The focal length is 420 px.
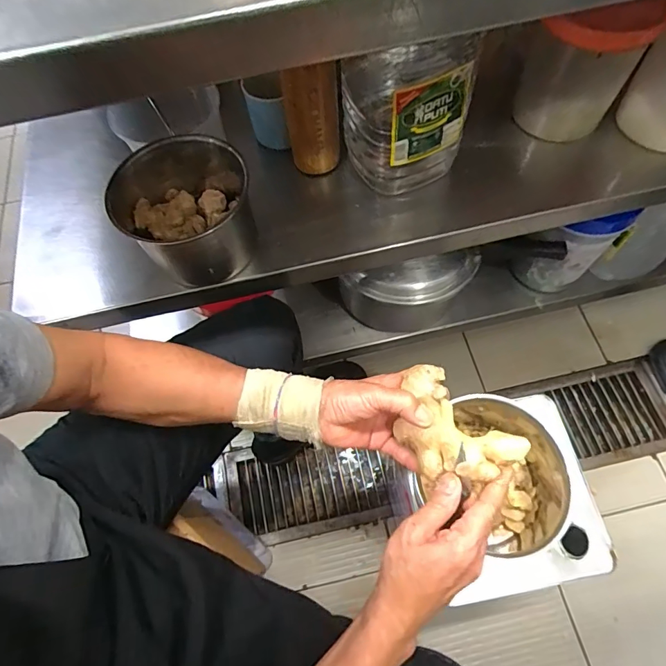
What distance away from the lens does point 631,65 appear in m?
0.53

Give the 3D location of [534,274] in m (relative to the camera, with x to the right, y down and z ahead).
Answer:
(0.400, -0.116, 0.840)

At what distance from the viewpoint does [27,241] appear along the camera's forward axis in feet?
1.88

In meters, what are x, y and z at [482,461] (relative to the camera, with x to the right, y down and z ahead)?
(0.147, 0.126, 0.416)

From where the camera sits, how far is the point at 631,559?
2.823 feet

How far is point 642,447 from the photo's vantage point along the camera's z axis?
0.95 meters

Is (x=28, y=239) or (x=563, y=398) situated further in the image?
(x=563, y=398)

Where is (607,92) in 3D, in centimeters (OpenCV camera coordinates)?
(36.7, -32.2, 56.5)

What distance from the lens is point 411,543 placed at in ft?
1.26

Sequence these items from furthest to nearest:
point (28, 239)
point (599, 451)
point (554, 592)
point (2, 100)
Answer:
point (599, 451), point (554, 592), point (28, 239), point (2, 100)

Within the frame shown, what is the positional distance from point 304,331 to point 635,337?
0.83 metres

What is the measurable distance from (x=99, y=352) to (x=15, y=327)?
0.09 metres

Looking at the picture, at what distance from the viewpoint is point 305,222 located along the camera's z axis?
597 mm

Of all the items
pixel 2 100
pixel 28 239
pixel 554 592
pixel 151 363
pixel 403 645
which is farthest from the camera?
pixel 554 592

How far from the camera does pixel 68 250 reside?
0.58 metres

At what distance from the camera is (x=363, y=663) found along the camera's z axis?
0.35m

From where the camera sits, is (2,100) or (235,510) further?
(235,510)

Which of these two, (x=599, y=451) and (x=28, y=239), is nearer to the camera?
(x=28, y=239)

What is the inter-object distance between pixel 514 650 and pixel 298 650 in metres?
0.57

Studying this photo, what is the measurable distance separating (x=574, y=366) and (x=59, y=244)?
3.560ft

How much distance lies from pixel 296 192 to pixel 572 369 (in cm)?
81.3

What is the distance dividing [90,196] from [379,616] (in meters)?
0.65

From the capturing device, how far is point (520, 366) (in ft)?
3.33
